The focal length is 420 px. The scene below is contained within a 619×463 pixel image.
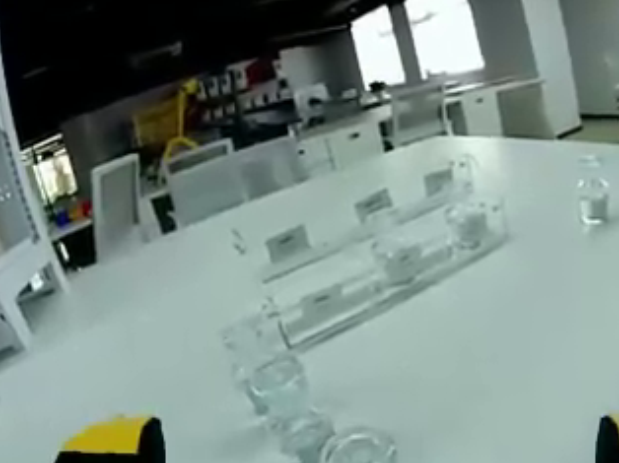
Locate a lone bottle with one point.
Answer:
(592, 198)

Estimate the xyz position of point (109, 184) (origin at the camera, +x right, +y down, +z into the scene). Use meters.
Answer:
(-0.766, -0.171, 1.452)

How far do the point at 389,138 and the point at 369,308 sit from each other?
268.0 centimetres

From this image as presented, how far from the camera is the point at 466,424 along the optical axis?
0.27 meters

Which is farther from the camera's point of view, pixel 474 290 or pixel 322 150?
pixel 322 150

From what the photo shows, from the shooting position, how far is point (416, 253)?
498 millimetres

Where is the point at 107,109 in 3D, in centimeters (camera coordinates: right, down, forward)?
(-283.8, -162.5, 511.1)

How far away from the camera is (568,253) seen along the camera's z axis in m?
0.44

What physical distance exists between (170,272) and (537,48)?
432.8cm

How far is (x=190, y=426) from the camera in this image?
367mm

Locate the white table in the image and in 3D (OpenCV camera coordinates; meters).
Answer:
[562,331], at (0.227, 0.094, 0.321)

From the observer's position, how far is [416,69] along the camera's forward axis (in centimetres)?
519.4

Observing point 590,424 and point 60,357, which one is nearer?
point 590,424

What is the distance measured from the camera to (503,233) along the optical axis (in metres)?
0.54

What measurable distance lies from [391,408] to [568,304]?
0.684 ft

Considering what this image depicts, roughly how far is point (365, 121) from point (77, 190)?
426.0 centimetres

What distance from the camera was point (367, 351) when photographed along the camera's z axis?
15.92 inches

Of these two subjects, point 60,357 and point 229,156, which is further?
point 229,156

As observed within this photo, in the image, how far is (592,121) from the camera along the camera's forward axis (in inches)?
162.25

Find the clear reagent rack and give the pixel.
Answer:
(385,257)
